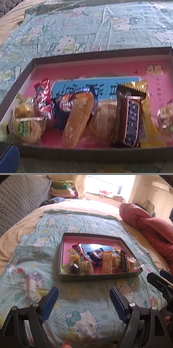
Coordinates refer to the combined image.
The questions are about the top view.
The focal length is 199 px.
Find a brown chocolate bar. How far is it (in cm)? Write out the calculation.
Position in the image: (129, 116)
Endpoints: (116, 115), (141, 116)
Span in the image = √((141 - 116)² + (116 - 115)²) = 25 px
Real span ≈ 3.1 cm
Depth = focal length × real span / span in the image = 199 × 3.1 / 25 = 24.7 cm
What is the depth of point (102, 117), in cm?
25.0
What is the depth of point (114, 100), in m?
0.27
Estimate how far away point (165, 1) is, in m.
0.65
